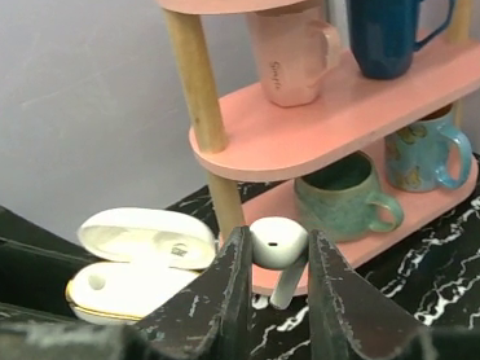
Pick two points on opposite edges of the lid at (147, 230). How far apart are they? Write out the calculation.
Real span ≈ 2.0 cm
Edges: (144, 260), (150, 210)
Apparent span = √((150 - 144)² + (260 - 210)²) = 50 px
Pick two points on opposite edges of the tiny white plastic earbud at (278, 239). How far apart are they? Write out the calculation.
Real span ≈ 1.5 cm
Edges: (278, 216), (278, 270)
Apparent span = 270 - 216 = 54 px
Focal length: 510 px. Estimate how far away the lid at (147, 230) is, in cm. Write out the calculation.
Distance = focal length · real span / apparent span = 510 · 2.0 / 50 = 20.4 cm
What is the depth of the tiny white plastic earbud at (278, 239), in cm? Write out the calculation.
Distance = focal length · real span / apparent span = 510 · 1.5 / 54 = 14.2 cm
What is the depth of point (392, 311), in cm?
8.6
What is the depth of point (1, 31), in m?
0.566
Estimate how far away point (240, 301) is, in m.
0.095
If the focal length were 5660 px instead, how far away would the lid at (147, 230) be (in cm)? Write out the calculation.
Distance = focal length · real span / apparent span = 5660 · 2.0 / 50 = 226.4 cm
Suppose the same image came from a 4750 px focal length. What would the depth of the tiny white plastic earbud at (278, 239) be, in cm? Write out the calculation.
Distance = focal length · real span / apparent span = 4750 · 1.5 / 54 = 131.9 cm
